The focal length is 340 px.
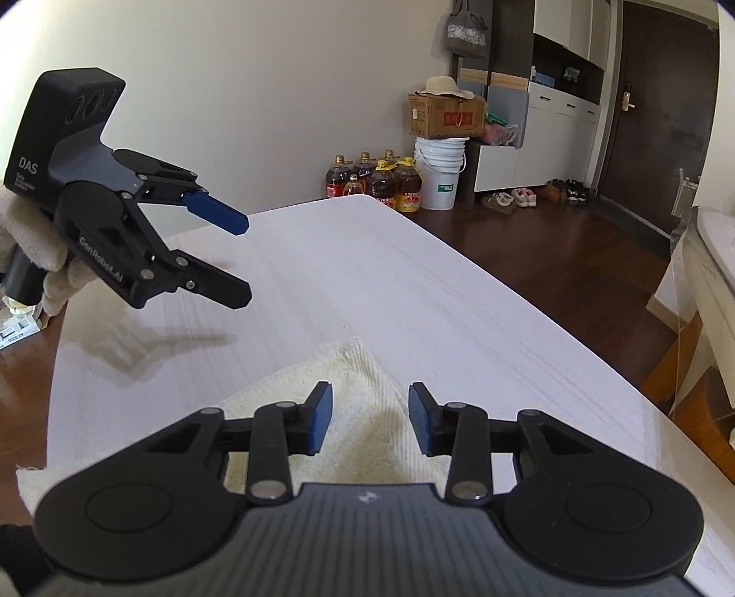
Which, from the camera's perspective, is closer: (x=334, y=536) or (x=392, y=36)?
(x=334, y=536)

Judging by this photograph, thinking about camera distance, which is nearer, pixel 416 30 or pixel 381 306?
pixel 381 306

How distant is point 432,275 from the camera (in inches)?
11.93

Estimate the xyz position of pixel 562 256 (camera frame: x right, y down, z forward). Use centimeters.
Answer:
(106.3, -30.4, 163.7)

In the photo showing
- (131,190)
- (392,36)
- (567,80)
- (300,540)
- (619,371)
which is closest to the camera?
(300,540)

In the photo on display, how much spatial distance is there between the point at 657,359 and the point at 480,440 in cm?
155.6

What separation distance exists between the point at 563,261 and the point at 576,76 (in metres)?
1.939

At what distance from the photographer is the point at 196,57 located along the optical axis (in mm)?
1075

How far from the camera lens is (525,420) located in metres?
0.080

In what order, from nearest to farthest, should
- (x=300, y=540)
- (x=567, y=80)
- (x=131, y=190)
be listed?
(x=300, y=540), (x=131, y=190), (x=567, y=80)

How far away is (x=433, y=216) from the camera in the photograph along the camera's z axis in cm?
186.4

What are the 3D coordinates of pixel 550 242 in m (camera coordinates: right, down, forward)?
(1.047, -0.400, 1.746)

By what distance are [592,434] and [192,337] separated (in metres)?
0.287

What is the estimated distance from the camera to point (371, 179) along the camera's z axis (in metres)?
1.642

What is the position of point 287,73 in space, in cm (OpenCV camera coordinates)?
(-39.6, -116.3, 133.2)

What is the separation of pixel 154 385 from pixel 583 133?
3123mm

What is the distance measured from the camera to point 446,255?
330 millimetres

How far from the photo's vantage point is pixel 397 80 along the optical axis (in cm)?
160.9

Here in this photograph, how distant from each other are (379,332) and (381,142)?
1.844 m

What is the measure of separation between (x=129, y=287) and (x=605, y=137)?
336.2cm

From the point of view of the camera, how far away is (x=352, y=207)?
413mm

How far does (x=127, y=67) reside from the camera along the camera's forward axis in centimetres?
92.5

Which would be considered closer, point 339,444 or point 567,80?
point 339,444
